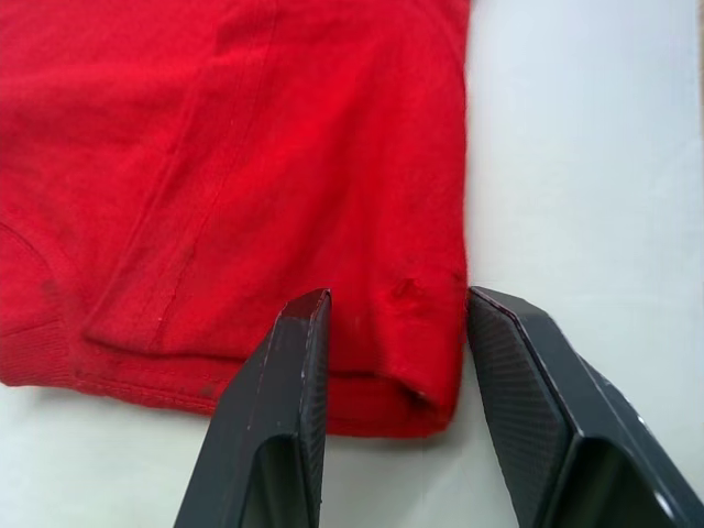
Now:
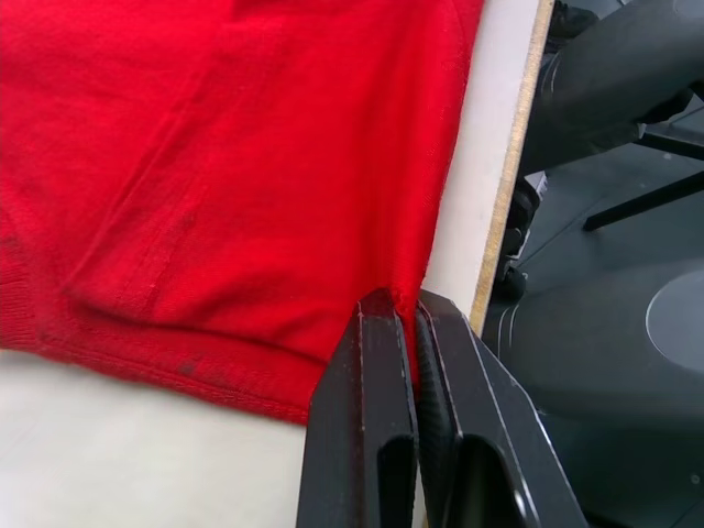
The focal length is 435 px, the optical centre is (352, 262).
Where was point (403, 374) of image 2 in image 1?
on the gripper
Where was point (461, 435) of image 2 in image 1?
on the gripper
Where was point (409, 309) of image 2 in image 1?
on the gripper
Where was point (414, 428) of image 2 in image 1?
on the gripper
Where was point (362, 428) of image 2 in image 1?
on the gripper
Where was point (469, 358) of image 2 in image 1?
on the gripper
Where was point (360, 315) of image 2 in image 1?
on the gripper
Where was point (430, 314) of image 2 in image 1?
on the gripper
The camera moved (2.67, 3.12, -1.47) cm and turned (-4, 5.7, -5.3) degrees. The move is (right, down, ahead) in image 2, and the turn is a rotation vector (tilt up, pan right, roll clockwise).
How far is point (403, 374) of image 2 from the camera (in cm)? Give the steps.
In image 1: it moves with the camera, so can't triangulate
Estimated depth: about 6.5 cm
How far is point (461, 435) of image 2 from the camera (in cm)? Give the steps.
In image 1: it moves with the camera, so can't triangulate
Estimated depth: about 5.8 cm
